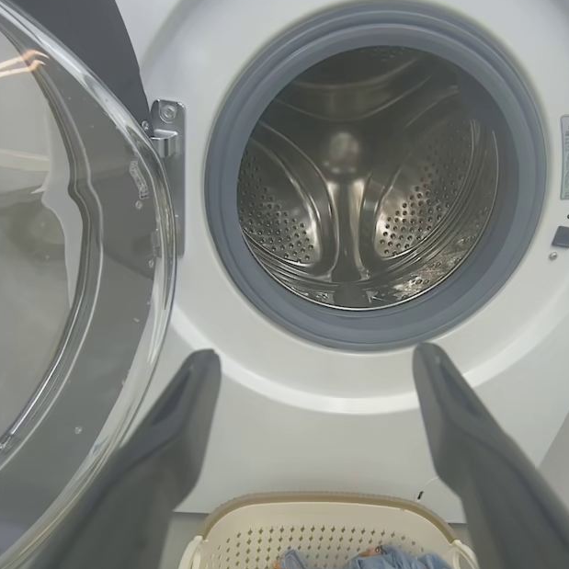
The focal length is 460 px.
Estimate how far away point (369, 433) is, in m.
0.558
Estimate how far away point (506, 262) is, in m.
0.485
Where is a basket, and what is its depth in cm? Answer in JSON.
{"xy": [323, 525], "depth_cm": 54.2}
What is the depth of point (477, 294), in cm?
50.1
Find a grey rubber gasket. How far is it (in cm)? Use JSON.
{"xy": [368, 24], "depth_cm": 37.3}
